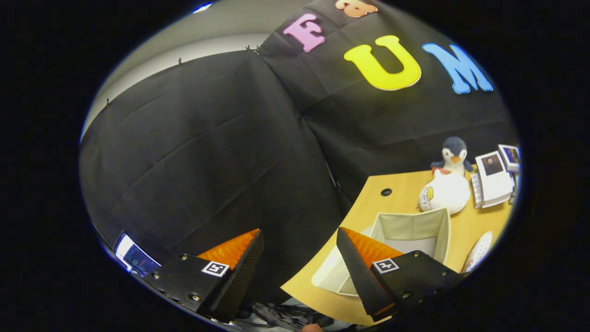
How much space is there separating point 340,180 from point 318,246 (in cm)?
59.3

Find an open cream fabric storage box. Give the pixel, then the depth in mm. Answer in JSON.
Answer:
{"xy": [410, 228], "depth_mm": 299}

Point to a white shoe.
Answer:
(479, 251)

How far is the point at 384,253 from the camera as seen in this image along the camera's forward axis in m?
0.084

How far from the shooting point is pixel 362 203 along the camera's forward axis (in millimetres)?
672

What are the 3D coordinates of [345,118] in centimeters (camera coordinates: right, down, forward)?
(26.4, -35.0, 78.5)

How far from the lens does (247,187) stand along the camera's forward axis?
0.727m

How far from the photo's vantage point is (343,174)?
1060 millimetres

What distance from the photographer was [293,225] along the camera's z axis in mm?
868

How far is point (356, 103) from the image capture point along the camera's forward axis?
0.680 metres

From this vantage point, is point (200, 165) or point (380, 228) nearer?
point (380, 228)

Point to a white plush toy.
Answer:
(445, 193)

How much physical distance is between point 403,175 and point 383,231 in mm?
456

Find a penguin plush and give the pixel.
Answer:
(454, 154)

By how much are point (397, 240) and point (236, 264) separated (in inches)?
19.30

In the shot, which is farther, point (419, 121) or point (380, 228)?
point (419, 121)

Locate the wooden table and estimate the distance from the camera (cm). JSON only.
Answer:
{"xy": [397, 198], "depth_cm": 55.5}

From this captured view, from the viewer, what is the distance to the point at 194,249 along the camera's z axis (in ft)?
1.714

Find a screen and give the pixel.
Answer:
(136,258)

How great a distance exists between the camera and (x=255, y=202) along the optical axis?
2.459ft

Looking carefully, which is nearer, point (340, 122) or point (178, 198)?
point (178, 198)

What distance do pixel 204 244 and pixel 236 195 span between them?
34.7 centimetres

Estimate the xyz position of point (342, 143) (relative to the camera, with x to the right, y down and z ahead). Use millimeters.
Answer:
(274, -207, 908)
